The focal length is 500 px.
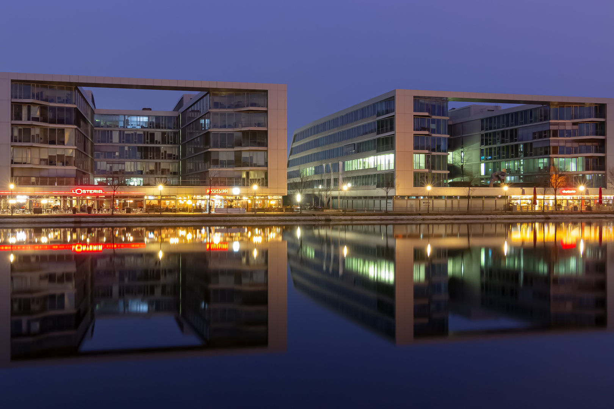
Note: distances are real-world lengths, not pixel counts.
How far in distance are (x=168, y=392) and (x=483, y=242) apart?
26767mm

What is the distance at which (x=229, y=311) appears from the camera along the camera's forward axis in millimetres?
12367

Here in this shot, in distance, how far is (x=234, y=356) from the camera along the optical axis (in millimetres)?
9008

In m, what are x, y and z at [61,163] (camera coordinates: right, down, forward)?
(-34.84, -5.78, 70.62)

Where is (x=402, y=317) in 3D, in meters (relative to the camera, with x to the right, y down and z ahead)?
(2.29, 2.71, 11.91)

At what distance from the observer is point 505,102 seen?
257 feet

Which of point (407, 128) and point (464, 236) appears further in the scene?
point (407, 128)

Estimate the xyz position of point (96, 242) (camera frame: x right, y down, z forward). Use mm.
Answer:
(-12889, 2355, 30453)

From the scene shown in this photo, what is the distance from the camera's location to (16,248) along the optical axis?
2717cm

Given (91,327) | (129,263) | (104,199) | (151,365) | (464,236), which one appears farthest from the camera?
(104,199)

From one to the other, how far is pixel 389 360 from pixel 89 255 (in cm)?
1921

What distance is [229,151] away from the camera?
7369 cm

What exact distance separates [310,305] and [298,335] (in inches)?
118

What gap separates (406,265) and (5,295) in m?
14.2

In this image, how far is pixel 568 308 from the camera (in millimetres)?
12867

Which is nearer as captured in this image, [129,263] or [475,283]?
[475,283]

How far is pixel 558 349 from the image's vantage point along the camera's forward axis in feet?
31.0

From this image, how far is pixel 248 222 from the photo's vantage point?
5453 cm

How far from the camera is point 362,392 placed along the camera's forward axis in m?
7.48

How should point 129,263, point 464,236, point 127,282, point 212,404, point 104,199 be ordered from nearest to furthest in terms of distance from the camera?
1. point 212,404
2. point 127,282
3. point 129,263
4. point 464,236
5. point 104,199

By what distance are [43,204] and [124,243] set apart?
46356mm

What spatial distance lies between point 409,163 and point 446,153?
6795 mm

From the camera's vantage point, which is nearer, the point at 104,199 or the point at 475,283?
the point at 475,283
